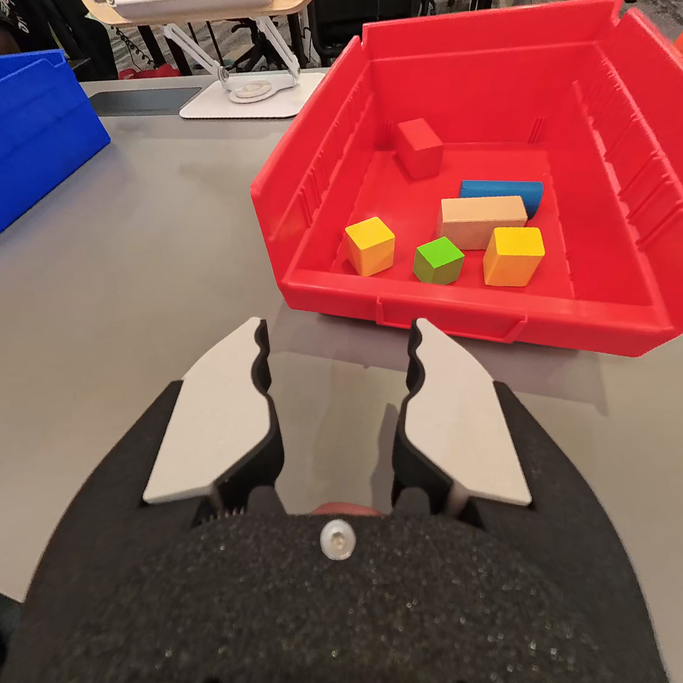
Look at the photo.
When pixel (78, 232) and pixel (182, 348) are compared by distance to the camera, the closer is pixel (182, 348).
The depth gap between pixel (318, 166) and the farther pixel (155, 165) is 18.7 centimeters.
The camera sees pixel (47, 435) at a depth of 19.9 centimeters.
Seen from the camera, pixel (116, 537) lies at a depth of 5.3 centimeters.
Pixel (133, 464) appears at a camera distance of 6.5 centimeters.
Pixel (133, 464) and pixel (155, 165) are 47.6 centimeters apart.
